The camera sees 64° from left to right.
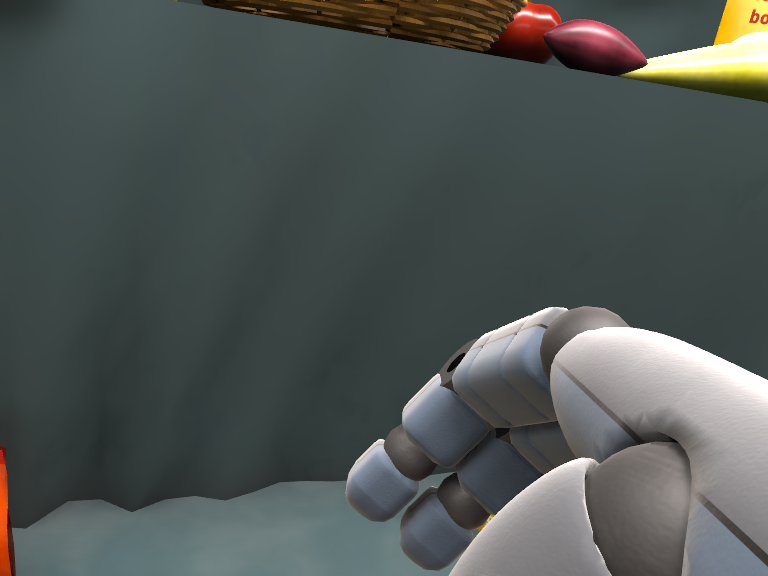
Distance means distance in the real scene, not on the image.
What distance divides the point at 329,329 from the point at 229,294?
0.207 feet

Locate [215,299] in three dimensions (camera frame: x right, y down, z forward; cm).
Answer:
(-9.0, 0.6, 33.0)

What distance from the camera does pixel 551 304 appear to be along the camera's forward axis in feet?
1.341

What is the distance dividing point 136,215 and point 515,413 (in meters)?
0.240

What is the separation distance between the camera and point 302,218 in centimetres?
33.9

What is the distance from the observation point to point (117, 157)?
0.960 ft

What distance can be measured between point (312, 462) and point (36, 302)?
191 millimetres

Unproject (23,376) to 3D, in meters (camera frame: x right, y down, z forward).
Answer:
(-0.181, 0.044, 0.310)

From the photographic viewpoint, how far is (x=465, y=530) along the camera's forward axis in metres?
0.156

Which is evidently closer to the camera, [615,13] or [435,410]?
[435,410]

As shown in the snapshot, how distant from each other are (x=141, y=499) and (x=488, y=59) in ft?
1.040

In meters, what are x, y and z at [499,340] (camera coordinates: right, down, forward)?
(0.025, 0.012, 0.136)

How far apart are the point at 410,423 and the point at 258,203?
7.89 inches

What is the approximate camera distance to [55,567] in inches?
12.38

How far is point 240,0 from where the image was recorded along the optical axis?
13.55 inches

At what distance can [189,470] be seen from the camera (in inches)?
14.59

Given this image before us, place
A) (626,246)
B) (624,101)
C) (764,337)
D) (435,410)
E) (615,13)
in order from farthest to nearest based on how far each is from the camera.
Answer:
(615,13) > (764,337) > (626,246) > (624,101) > (435,410)

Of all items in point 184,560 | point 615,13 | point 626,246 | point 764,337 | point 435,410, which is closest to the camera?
point 435,410

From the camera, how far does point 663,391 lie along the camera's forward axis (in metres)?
0.077

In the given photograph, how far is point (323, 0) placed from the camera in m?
0.325

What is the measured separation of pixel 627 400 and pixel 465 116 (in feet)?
0.939

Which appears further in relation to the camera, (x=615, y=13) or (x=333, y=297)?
(x=615, y=13)
